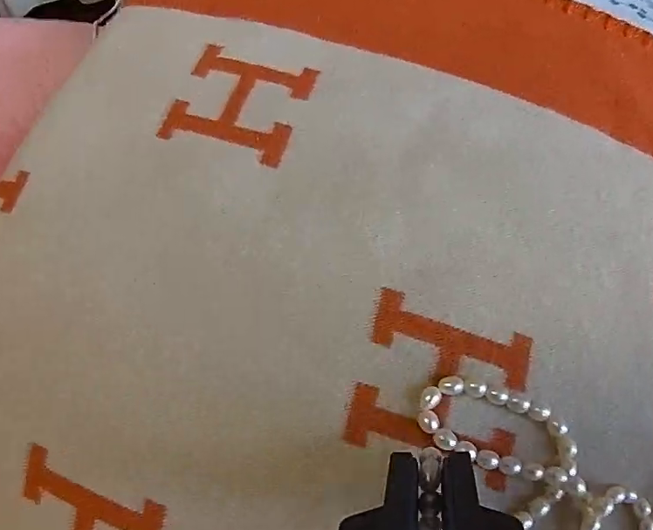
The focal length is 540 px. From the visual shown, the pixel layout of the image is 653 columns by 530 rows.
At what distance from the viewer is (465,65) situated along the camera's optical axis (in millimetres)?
184

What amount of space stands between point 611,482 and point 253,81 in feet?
0.567

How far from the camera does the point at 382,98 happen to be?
6.99 inches

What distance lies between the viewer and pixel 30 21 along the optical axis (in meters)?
0.414

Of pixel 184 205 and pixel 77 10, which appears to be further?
pixel 77 10

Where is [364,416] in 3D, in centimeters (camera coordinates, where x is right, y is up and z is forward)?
(0.9, -3.9, 13.6)

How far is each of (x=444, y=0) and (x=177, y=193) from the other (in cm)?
13.2

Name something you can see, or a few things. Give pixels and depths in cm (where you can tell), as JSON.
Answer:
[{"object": "pearl necklace", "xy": [530, 467]}, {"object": "soft beige blanket", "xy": [265, 302], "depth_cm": 14.9}]

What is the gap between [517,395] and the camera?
0.135m

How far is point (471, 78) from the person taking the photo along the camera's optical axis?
0.596ft

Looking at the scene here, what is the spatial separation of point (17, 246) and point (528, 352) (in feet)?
0.542

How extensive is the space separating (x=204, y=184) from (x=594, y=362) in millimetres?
129

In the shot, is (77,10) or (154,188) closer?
(154,188)

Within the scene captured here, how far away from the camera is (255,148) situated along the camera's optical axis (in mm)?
170

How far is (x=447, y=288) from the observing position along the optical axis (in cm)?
14.9

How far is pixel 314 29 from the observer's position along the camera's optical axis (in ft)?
0.631

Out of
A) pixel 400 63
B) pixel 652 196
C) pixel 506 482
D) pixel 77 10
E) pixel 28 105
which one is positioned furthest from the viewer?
pixel 77 10

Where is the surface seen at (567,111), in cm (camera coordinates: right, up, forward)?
(8.5, 5.9, 17.7)
